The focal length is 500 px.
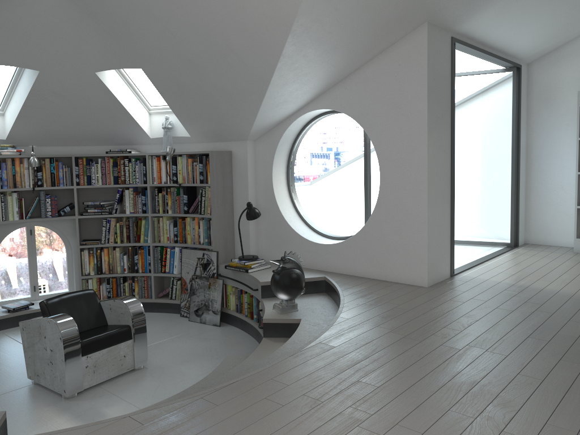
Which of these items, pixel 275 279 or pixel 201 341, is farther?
pixel 201 341

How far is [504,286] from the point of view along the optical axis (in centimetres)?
470

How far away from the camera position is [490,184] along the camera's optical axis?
2717 centimetres

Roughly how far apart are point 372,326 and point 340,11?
94.7 inches

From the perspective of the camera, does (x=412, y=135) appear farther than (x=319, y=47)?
Yes

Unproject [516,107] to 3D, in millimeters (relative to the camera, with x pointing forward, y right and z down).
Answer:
(6622, 2984, -1254)

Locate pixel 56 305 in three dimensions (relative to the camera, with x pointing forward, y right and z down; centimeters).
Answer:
(457, -213, 94)

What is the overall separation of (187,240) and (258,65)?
2706 mm

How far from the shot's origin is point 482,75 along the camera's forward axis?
38.2 metres

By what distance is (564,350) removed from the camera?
3.14m

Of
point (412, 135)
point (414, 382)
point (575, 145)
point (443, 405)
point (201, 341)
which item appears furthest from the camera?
point (575, 145)

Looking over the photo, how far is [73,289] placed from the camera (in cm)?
678

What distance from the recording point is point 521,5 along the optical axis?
16.1 feet

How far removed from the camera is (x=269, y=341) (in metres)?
4.39

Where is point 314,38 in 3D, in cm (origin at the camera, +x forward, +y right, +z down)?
(417, 20, -136)

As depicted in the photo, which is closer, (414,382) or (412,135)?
(414,382)

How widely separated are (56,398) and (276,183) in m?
3.16

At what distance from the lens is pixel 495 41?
5.60m

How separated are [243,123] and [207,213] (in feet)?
3.97

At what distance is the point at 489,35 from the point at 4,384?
585 cm

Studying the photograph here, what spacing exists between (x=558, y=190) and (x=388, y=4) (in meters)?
4.11

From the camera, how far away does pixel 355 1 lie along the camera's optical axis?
3.83 metres

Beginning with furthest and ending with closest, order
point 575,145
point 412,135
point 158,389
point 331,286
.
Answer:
point 575,145
point 331,286
point 412,135
point 158,389
